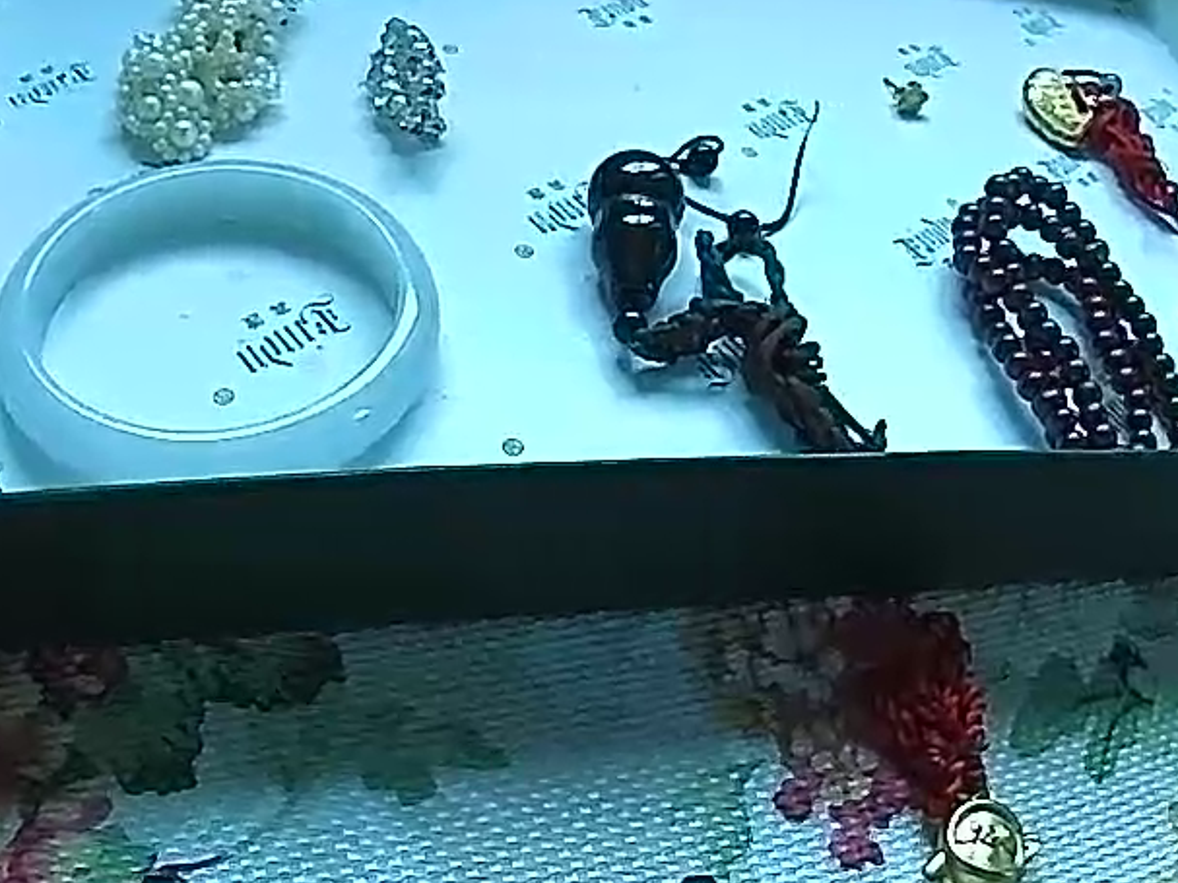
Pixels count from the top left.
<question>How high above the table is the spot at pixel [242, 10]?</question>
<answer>Approx. 1.6 cm.</answer>
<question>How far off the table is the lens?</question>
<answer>Approx. 13.8 cm.</answer>
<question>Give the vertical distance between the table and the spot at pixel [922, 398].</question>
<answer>Approx. 0.0 cm.</answer>
